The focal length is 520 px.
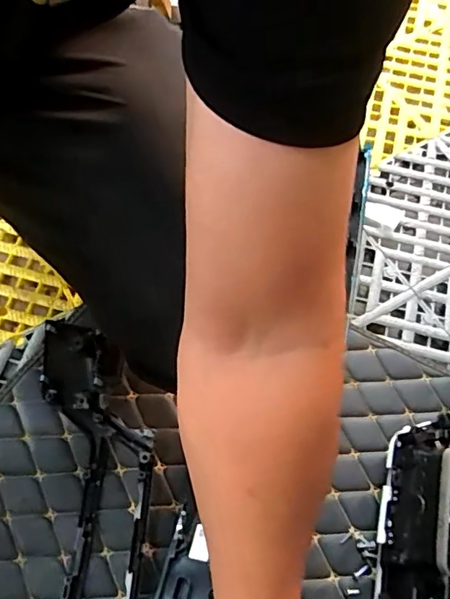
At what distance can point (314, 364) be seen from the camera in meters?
0.287

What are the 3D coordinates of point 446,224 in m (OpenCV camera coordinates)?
(0.327, -0.110, 0.761)

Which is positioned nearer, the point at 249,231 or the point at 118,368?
the point at 249,231

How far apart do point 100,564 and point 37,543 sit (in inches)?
2.83

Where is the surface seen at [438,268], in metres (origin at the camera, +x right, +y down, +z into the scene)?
(0.301, -0.044, 0.725)

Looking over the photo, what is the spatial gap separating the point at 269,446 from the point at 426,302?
473mm

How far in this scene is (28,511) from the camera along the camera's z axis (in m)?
0.568

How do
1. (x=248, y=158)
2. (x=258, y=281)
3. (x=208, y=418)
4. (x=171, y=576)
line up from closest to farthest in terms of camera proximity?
(x=248, y=158), (x=258, y=281), (x=208, y=418), (x=171, y=576)

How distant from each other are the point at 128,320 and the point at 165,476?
258 millimetres

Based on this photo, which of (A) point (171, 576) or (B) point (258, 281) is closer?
(B) point (258, 281)

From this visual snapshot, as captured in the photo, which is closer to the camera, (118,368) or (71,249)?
(71,249)

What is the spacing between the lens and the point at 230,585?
33.7cm

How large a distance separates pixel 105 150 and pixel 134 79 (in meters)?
0.060

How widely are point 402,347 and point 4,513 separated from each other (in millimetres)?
497

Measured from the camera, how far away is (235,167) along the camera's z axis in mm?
234

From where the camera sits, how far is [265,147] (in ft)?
0.724

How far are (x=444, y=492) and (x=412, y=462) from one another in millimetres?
51

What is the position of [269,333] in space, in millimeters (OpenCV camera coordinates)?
(24, 19, 280)

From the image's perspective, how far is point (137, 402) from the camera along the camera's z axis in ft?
2.018

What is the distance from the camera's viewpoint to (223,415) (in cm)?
29.6

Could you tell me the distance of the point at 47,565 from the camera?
545 millimetres

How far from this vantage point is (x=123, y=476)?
578 mm

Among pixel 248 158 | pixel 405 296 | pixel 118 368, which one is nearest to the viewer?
pixel 248 158
